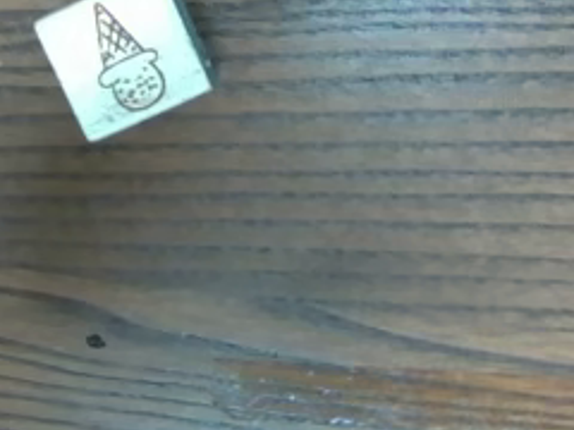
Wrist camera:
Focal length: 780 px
> For this image, is the surface at (20, 46) less than 300 mm away from the camera?
A. No B. Yes
B. Yes
> Is the distance from the camera to the surface at (197, 220) greater than the distance to the surface at (135, 29)?
A. No B. Yes
B. Yes
> I'd like the distance from the camera to the surface at (515, 91).
A. 200 mm B. 417 mm
A. 200 mm
> Give an estimate of the distance between the surface at (101, 175) and the surface at (20, 46).
A. 39 mm B. 28 mm C. 14 mm D. 20 mm
A. 39 mm
